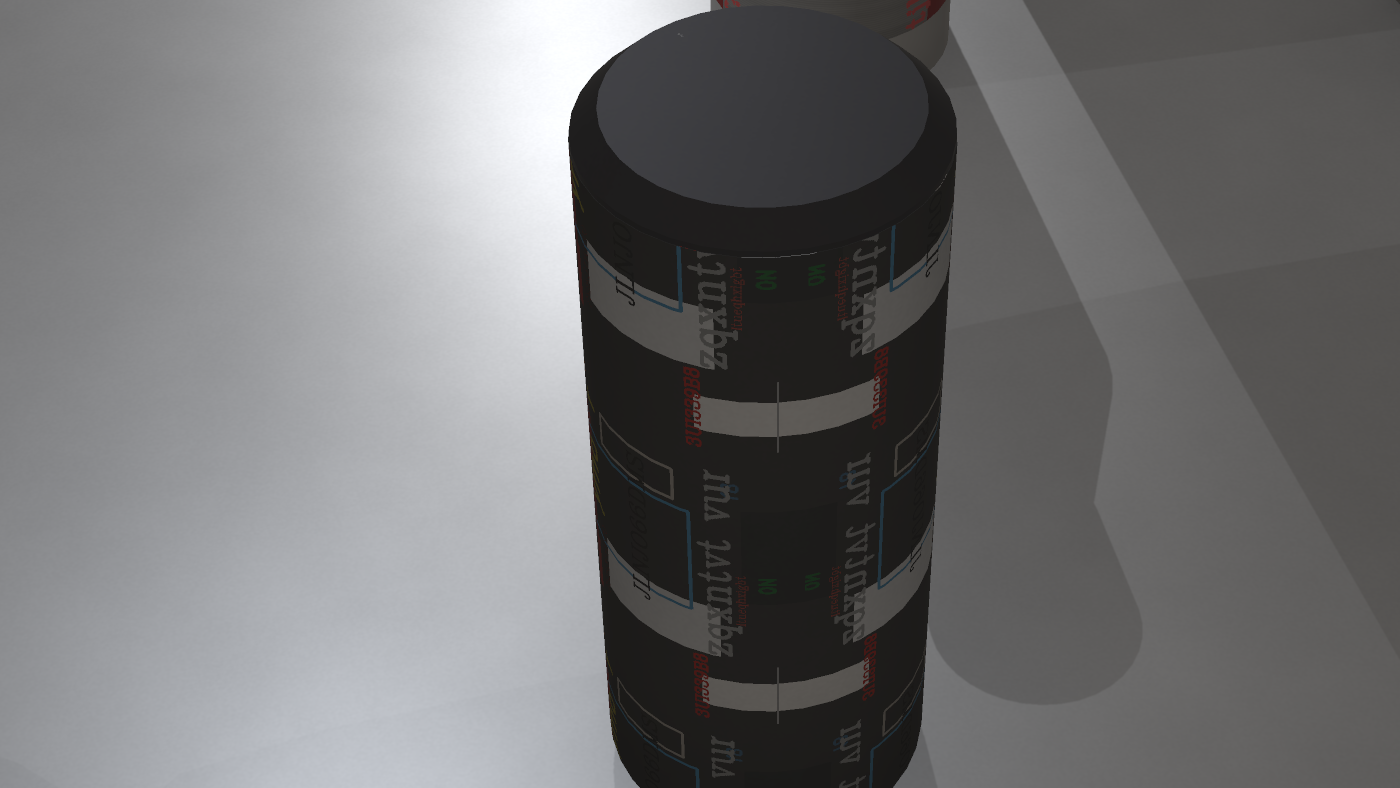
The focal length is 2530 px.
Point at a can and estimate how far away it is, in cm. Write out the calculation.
Position in the image: (764, 392)
Edge pixels: (587, 397), (941, 397)
Apparent size = 941 − 587 = 354 px
Actual size ≈ 5.1 cm
Distance = focal length × actual size / apparent size = 2530 × 5.1 / 354 = 36.4 cm
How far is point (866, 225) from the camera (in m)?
0.329
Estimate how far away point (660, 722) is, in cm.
40.2
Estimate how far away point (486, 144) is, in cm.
55.4
